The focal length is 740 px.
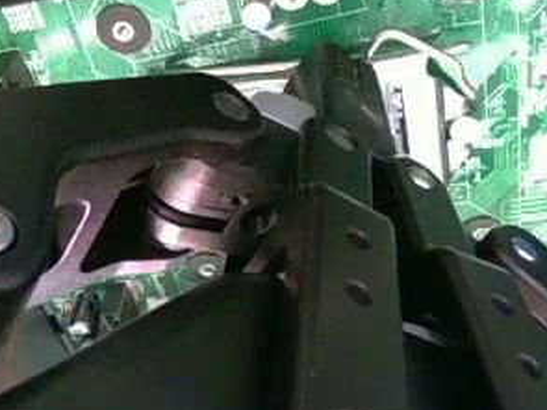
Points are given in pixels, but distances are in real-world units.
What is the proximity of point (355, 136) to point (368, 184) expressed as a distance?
0.015m

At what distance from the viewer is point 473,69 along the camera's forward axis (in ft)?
0.540

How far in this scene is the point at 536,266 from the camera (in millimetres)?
117

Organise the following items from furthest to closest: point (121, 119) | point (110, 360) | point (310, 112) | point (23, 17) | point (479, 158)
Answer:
point (479, 158) > point (23, 17) > point (310, 112) > point (121, 119) > point (110, 360)

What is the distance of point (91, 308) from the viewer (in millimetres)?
211

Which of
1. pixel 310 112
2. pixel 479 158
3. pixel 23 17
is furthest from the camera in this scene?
pixel 479 158

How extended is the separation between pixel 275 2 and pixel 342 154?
5.2cm

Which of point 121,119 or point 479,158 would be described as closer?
point 121,119

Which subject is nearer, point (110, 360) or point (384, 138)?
point (110, 360)

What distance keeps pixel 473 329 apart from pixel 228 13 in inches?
3.69

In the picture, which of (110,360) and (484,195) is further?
(484,195)

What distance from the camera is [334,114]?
129mm

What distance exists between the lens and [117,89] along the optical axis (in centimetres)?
10.2

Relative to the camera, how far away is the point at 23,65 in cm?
16.6

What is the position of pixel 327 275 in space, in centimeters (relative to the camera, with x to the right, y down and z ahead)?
(0.6, 0.8, 8.6)

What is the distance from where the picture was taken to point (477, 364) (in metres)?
0.087

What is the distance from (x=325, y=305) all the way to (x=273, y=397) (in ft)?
0.040

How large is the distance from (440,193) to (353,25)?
0.171 feet

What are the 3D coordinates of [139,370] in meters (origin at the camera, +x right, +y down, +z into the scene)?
(-0.013, 0.016, 0.074)

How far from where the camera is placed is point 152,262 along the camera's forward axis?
11.6 cm

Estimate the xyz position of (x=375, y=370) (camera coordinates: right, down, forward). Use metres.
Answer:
(0.010, 0.017, 0.076)

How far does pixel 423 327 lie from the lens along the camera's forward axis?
10.0 centimetres

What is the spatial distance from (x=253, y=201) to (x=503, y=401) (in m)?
0.048
